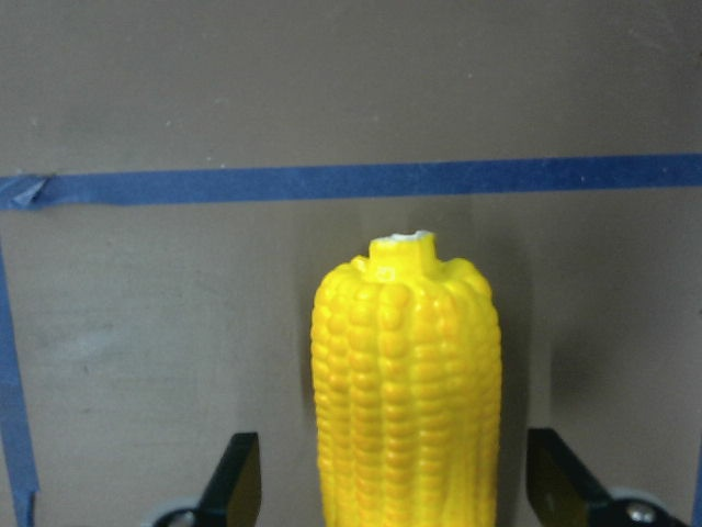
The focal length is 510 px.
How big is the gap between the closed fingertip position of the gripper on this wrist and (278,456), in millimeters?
40

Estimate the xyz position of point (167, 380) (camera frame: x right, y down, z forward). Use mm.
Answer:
(-61, 38, 167)

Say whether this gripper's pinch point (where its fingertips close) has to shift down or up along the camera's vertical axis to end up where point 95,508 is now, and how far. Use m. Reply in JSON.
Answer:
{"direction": "down", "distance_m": 0.027}

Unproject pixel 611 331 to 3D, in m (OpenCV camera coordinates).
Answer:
(0.084, 0.021, 0.165)

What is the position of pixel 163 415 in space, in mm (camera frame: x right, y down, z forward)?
(-63, 50, 169)

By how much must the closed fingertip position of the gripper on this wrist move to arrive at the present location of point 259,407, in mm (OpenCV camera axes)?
(-43, -10, 9)

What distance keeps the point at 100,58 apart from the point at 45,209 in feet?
0.159

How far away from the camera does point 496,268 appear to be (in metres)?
0.161

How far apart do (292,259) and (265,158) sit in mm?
32

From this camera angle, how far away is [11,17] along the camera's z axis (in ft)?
0.477

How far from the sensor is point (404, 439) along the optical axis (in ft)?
0.399

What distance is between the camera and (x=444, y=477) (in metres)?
0.125

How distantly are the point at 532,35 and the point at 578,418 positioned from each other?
0.123 meters

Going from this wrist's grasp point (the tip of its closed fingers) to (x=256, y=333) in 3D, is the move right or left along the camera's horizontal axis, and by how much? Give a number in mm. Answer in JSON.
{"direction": "left", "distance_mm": 43}

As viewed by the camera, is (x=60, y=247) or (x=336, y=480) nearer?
(x=336, y=480)

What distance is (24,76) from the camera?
0.487 feet

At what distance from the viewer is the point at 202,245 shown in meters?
0.159

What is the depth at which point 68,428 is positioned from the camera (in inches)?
6.70

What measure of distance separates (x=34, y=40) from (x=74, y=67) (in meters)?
0.013

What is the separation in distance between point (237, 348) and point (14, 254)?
7.5 cm

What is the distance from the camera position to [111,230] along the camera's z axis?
6.20 inches

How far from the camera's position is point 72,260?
15.9 centimetres

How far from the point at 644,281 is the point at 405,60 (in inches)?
4.02

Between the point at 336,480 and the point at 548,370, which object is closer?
the point at 336,480
